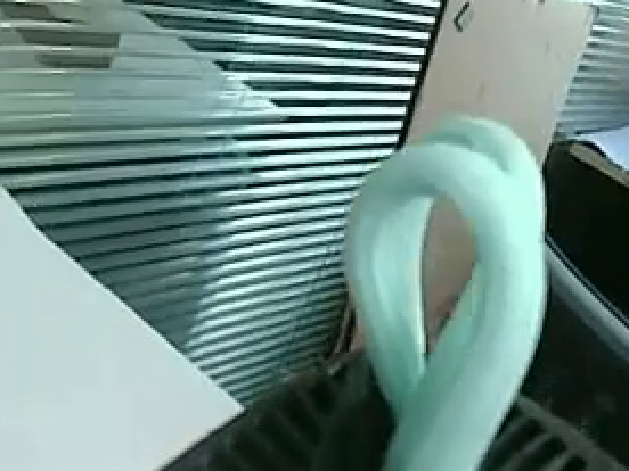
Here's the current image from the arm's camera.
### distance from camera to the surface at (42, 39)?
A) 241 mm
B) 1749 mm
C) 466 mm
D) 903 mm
D

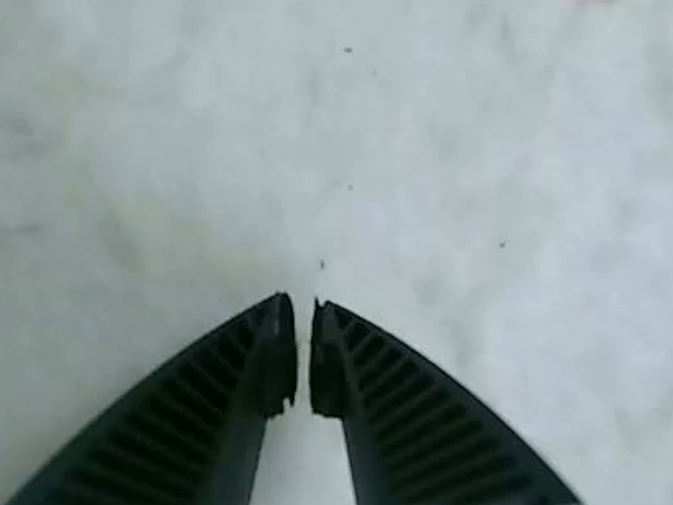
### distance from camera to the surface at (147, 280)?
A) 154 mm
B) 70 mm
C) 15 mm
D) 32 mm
A

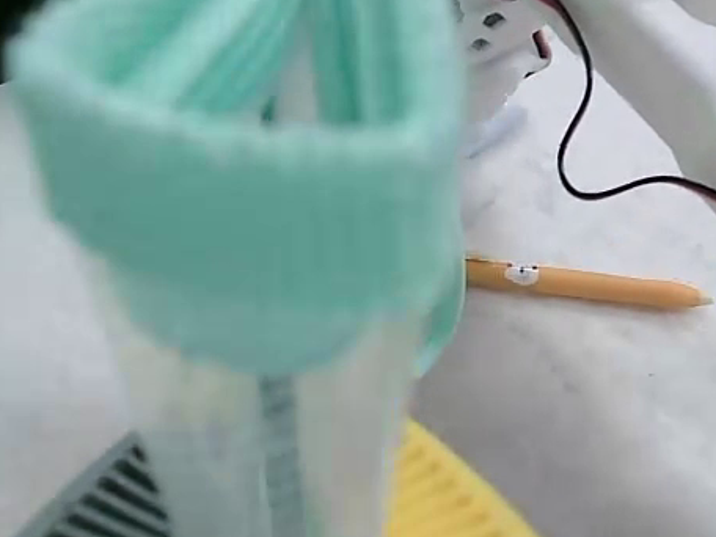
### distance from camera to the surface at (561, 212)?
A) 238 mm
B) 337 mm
B

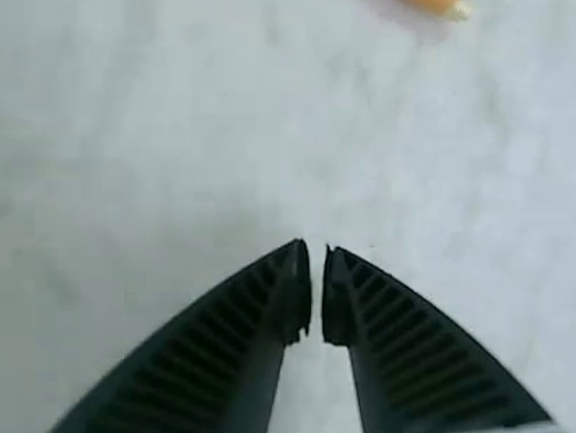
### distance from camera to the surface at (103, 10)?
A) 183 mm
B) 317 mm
A

